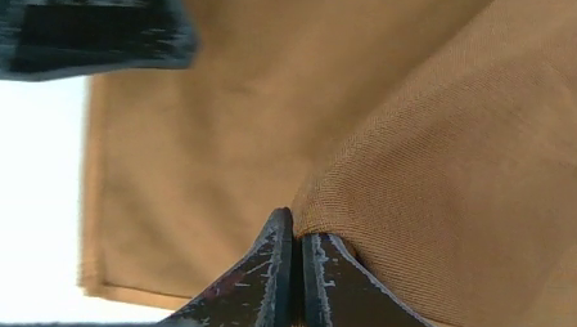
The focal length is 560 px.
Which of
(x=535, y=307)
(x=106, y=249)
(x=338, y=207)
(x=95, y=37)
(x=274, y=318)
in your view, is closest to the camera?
(x=274, y=318)

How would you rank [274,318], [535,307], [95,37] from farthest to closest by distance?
1. [535,307]
2. [95,37]
3. [274,318]

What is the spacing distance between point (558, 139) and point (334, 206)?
11.3 cm

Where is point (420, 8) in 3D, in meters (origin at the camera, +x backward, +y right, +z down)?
(-0.228, 0.056, -0.065)

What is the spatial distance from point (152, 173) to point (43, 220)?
0.06 m

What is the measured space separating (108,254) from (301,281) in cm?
18.7

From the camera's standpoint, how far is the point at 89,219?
0.867 ft

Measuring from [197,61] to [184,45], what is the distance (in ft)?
0.14

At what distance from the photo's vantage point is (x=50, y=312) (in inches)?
10.94

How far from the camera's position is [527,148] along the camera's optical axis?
21.2cm

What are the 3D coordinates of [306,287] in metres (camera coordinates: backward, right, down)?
(-0.095, 0.003, 0.021)

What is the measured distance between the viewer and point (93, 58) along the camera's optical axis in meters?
0.18

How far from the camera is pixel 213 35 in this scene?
0.787 ft

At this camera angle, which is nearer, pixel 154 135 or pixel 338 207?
pixel 338 207

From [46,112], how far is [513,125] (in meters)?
0.20

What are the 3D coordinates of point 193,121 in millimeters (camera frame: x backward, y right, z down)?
(-249, -42, -19)

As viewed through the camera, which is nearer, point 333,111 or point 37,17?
point 37,17

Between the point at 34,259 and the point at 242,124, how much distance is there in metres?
0.12

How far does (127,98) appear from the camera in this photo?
0.25 m

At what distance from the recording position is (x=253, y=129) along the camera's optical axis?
247mm

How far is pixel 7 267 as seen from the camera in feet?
0.90

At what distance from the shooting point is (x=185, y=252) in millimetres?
263

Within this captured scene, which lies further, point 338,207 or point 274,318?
point 338,207
